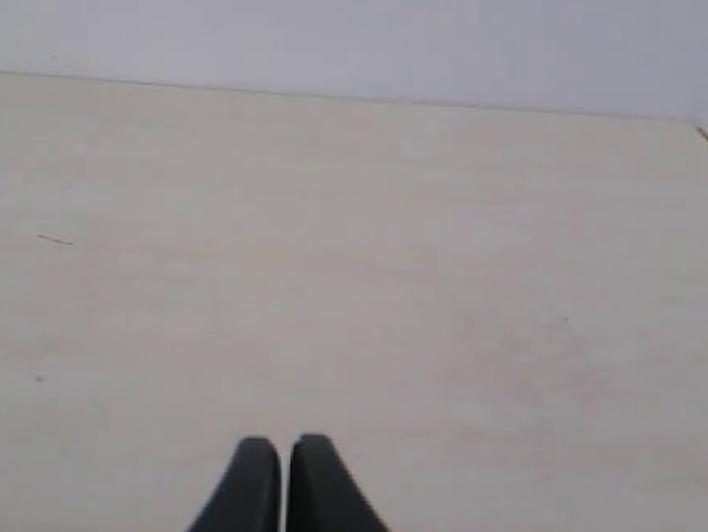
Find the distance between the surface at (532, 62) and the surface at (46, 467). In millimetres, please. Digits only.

510

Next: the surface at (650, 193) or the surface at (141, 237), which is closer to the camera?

surface at (141, 237)

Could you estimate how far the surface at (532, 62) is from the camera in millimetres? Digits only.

675

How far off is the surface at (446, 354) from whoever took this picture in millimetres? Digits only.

415

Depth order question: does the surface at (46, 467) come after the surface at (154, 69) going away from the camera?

No.

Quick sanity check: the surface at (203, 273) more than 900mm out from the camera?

No.

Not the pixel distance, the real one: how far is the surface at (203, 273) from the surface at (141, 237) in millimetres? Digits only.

52

